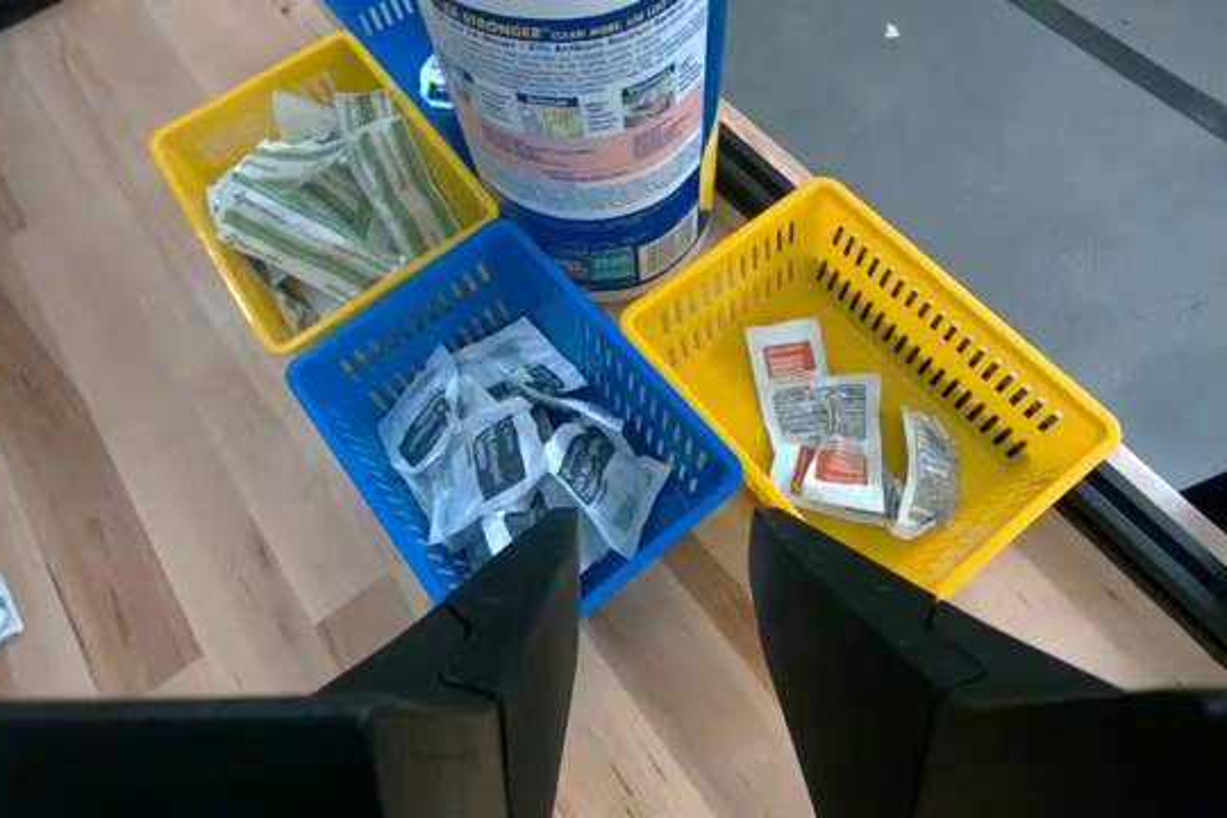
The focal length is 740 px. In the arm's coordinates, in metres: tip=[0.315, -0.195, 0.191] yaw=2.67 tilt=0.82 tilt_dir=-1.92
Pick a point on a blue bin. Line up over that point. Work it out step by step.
Blue bin: pixel (410, 373)
Where the gripper would land: (692, 680)
Gap right in the image: about -0.120 m
Gap up in the image: about 0.128 m
Image right, in the arm's axes = (cos(yaw), sin(yaw)) = (cos(2.67), sin(2.67)) = (-0.891, 0.454)
Image up, in the arm's axes = (-sin(yaw), cos(yaw)) = (-0.454, -0.891)
Move = gap right * image right + gap up * image up = -0.120 * (-0.891, 0.454) + 0.128 * (-0.454, -0.891) = (0.049, -0.169) m
Goal = tip + move = (0.315, -0.195) + (0.049, -0.169) = (0.364, -0.364) m
Distance to move = sqrt(0.049^2 + (-0.169)^2) = 0.176 m
Lined up before the move (within 0.02 m)? 0.176 >= 0.02, so no
